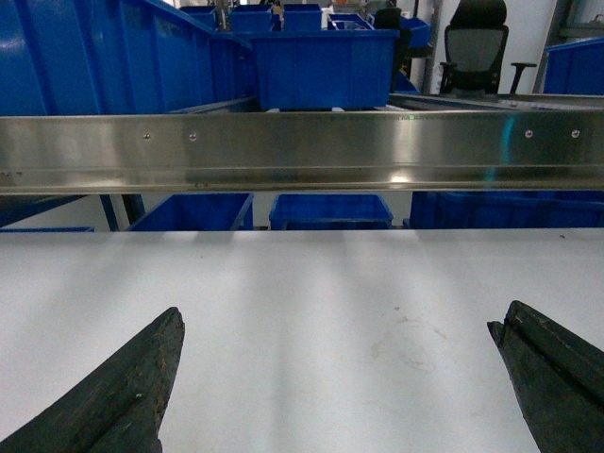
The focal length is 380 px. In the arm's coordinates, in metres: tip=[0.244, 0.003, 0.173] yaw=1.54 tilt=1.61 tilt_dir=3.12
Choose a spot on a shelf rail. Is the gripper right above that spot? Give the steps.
Shelf rail: pixel (302, 149)
Going straight down, the gripper lands: below the picture
Offset right in the picture ≈ -0.020 m
Offset up in the picture ≈ 0.394 m
Picture right, in the arm's axes = (cos(yaw), sin(yaw)) = (cos(1.54), sin(1.54)) = (0.031, 1.000)
Picture up, in the arm's axes = (-sin(yaw), cos(yaw)) = (-1.000, 0.031)
Move = offset right × picture right + offset up × picture up = -0.020 × (0.031, 1.000) + 0.394 × (-1.000, 0.031) = (-0.395, -0.008) m
Goal = tip + move = (0.244, 0.003) + (-0.395, -0.008) = (-0.151, -0.005) m
Distance to move = √((-0.395)² + (-0.008)²) = 0.395 m
Lined up (within 0.02 m)? 0.395 ≥ 0.02, so no
